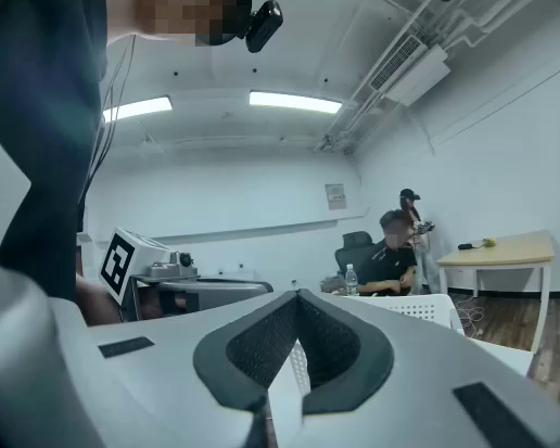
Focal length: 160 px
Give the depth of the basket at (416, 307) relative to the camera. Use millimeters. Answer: 330 mm
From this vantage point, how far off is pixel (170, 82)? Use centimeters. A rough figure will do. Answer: 157 cm
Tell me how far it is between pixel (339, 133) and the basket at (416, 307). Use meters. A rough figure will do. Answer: 3.38 m
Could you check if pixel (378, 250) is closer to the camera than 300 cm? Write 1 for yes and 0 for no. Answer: 1
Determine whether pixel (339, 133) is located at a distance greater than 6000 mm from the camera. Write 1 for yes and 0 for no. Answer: 0
